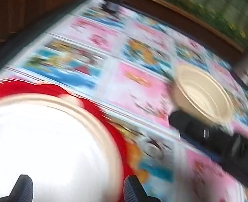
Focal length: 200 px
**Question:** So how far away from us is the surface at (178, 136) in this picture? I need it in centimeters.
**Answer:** About 31.7 centimeters from the camera.

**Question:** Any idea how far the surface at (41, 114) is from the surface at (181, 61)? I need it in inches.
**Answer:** Roughly 17.8 inches in a straight line.

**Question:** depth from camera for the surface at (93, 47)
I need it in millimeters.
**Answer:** 409 millimeters.

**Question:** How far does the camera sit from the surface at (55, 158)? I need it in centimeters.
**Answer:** The camera is 16.6 centimeters from the surface at (55, 158).

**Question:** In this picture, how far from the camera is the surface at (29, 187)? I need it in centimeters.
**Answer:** It's 9.5 centimeters away.

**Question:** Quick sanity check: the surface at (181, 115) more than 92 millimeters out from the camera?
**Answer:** Yes.

